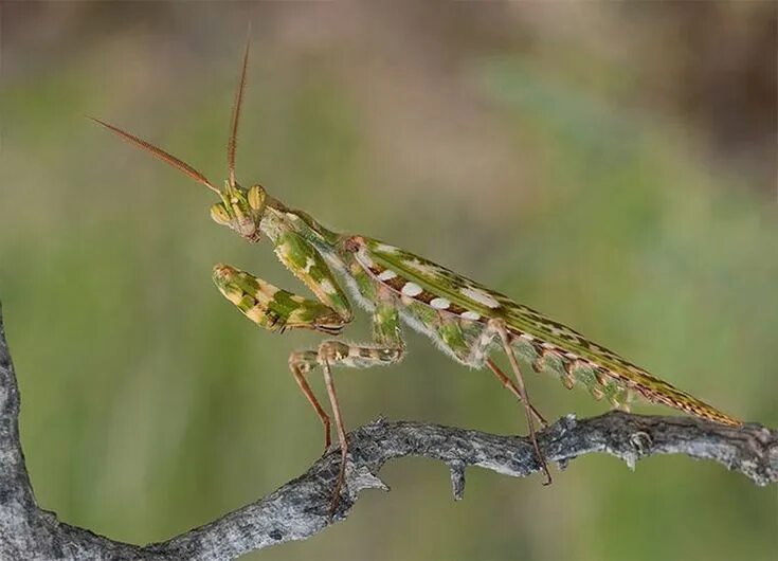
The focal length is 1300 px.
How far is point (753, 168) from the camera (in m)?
0.114
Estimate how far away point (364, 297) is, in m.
0.089
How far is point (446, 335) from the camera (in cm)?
8.7
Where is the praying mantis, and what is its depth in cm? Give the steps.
Pixel: (396, 306)
Opposite edges: (100, 121), (740, 422)
Span in pixels = √((740 - 100)² + (422 - 121)²) = 707 px
Real span ≈ 4.7 cm
Distance from the camera = focal length × real span / span in pixels = 1300 × 4.7 / 707 = 8.6 cm
